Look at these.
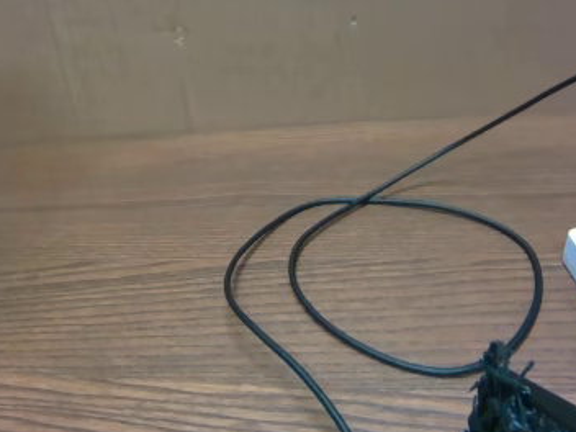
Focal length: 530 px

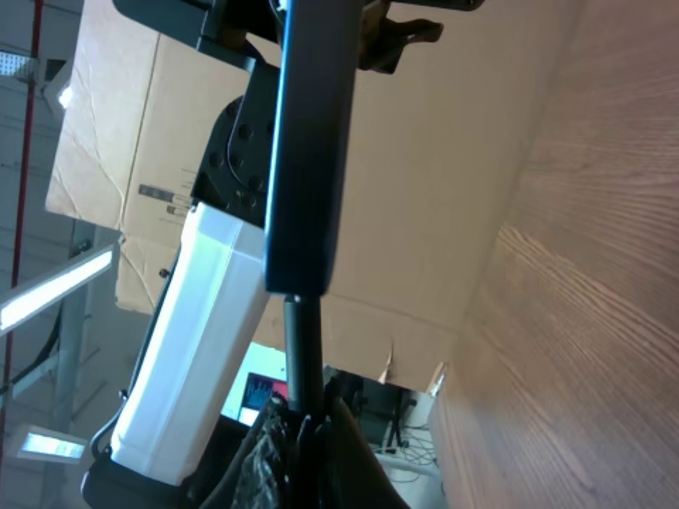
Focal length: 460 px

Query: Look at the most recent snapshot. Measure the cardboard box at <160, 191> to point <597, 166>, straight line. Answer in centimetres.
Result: 69.8cm
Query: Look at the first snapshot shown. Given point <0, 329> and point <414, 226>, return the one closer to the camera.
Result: Point <0, 329>
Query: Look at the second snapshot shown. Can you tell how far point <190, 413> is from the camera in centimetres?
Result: 26.3cm
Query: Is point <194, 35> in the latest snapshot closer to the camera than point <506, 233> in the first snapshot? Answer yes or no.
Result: Yes
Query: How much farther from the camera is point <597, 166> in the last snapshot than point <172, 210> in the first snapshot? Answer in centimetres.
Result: 9.2cm
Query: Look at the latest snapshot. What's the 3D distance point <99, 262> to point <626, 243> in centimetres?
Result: 331.6cm
